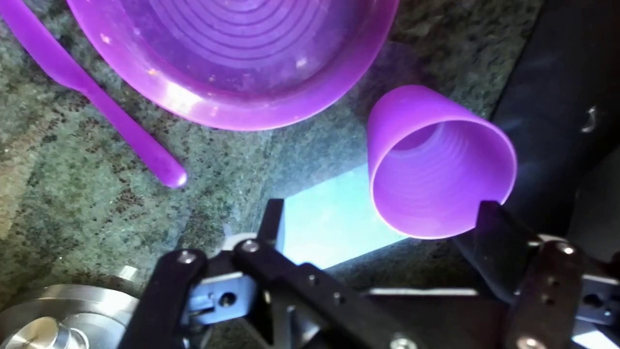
Judge whether point [187, 145] lies more than 0.1m away from the camera. -> yes
How far into the scene is point [267, 214], counting from the camera? Use a full sentence. -> The range from the camera to point [267, 214] is 0.138m.
How far do you reckon point [36, 170] is from the purple cup at [436, 167]? Use a full sentence. -> The Euclidean distance from point [36, 170] to the purple cup at [436, 167] measures 0.304m.
depth of the purple cup at [436, 167]
Use a full sentence. -> Measured from the camera, the purple cup at [436, 167] is 0.251m away.
In the actual world, point [534, 117] is how far from point [124, 144]? Use a full sentence. -> The direct distance between point [534, 117] and point [124, 144] works out to 0.302m.
Point [36, 170] is how far from the camera? Use a full sentence. -> The image puts point [36, 170] at a depth of 0.278m.
